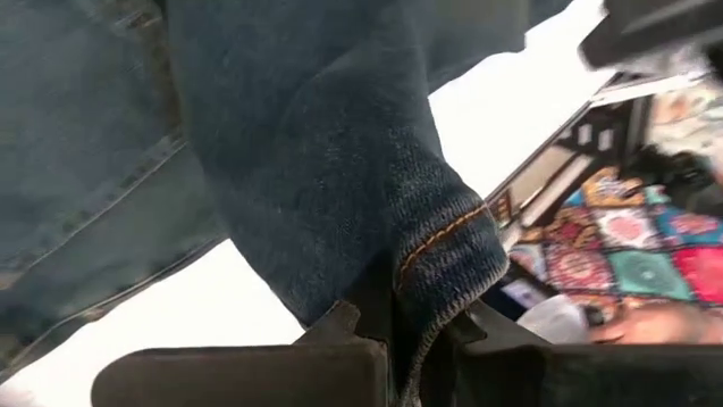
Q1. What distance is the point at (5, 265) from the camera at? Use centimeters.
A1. 20.0

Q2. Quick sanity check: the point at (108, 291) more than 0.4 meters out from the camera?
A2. no

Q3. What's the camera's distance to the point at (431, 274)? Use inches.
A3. 3.2

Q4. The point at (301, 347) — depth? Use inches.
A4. 1.4

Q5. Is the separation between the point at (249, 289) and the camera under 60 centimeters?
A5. yes

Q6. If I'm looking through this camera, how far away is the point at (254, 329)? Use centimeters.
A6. 36.3

